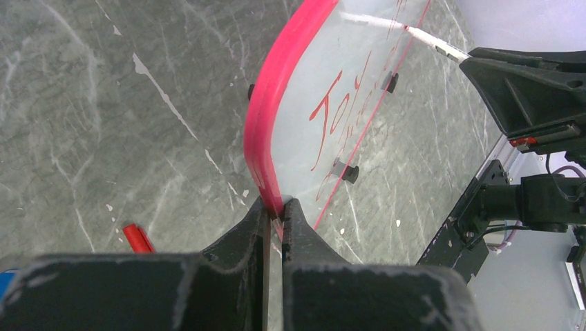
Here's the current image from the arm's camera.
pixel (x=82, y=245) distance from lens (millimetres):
250
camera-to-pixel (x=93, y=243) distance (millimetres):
253
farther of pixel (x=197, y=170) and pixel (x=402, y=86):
pixel (x=402, y=86)
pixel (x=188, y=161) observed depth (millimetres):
299
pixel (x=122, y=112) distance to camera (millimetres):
274
